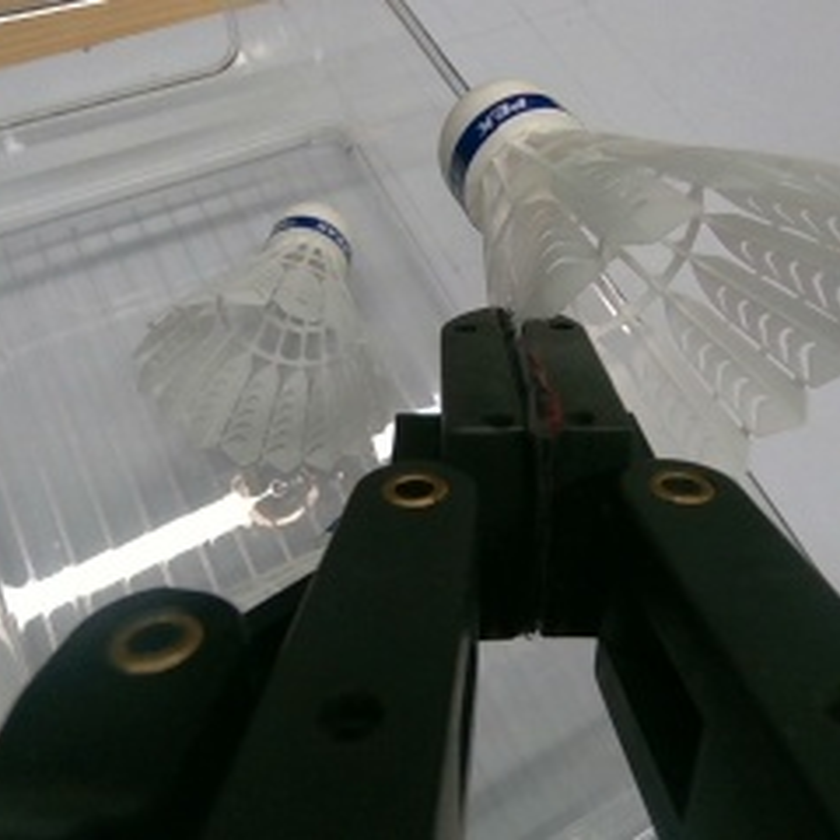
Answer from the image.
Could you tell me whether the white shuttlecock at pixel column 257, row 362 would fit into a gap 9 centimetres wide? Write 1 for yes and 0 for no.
1
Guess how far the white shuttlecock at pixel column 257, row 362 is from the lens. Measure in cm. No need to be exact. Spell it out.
Twenty-two centimetres
